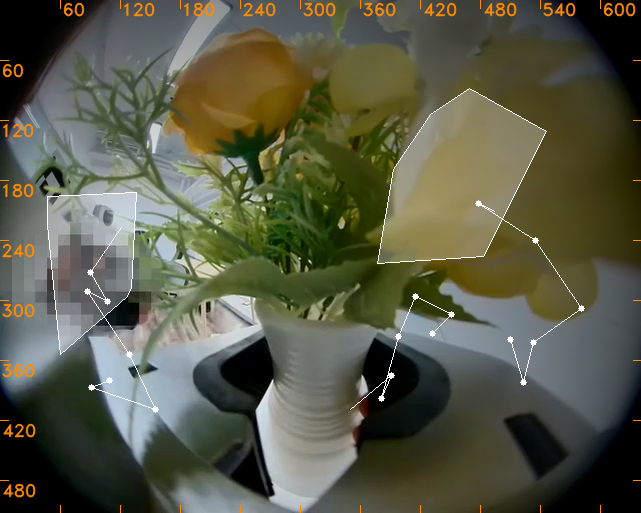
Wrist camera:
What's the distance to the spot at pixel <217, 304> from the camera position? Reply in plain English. Close to 2.07 metres.
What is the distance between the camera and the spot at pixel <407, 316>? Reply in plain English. I'd estimate 0.75 metres.
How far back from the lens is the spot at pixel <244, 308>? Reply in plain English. It's about 1.96 metres away.
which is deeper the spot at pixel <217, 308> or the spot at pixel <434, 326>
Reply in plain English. The spot at pixel <217, 308> sits farther back.
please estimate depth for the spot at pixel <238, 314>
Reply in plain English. About 1.87 metres.
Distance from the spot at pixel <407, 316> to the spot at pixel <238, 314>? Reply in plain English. I'd say 2.03 metres.
